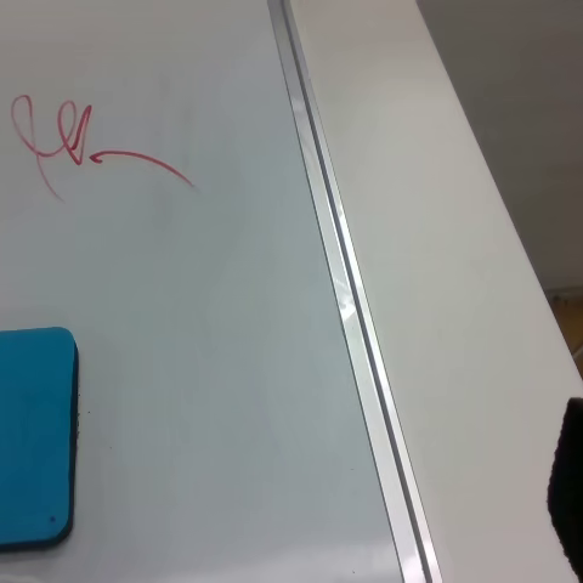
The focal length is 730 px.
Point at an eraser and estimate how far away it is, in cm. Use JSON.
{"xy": [17, 437], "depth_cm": 38.8}
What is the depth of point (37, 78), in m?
0.57
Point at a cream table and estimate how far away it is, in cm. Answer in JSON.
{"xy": [448, 305], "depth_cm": 45.4}
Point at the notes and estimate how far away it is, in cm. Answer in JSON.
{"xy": [85, 148], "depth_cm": 52.7}
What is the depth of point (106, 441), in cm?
39.8
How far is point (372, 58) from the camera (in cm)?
60.6
